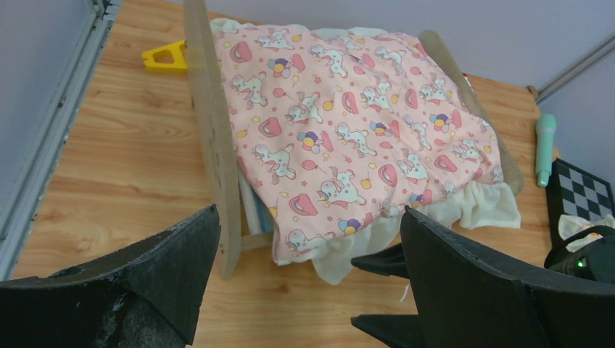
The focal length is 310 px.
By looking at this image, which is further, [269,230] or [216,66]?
[269,230]

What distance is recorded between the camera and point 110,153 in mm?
491

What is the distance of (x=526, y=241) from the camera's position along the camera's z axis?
661mm

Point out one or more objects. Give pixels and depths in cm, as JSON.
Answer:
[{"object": "yellow triangle", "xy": [165, 55], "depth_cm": 59.0}]

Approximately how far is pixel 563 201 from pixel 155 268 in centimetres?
86.3

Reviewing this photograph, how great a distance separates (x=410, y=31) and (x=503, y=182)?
1.457 ft

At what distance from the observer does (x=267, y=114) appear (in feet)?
1.451

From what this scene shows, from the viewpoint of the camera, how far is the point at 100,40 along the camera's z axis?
1.936 feet

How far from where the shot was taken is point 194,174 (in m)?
0.516

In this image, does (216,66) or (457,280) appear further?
(216,66)

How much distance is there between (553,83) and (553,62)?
0.267 feet

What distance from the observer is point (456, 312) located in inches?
3.66

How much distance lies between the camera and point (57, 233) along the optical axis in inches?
16.60

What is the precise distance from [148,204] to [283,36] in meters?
0.327

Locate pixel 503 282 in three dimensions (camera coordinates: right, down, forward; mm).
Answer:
(43, 24, 71)

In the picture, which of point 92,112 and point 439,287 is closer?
point 439,287

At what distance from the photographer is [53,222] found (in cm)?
42.5

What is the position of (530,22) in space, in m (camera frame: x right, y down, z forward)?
(0.524, -0.374, 0.746)
